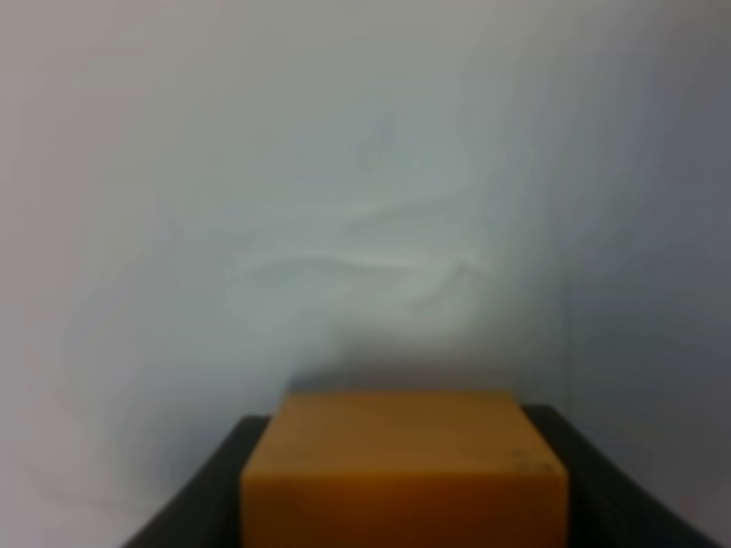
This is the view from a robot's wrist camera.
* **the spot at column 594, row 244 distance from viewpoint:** 11.4 cm
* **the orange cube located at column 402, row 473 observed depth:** 9.9 cm
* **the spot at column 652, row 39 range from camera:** 11.0 cm
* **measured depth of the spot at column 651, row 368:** 11.7 cm
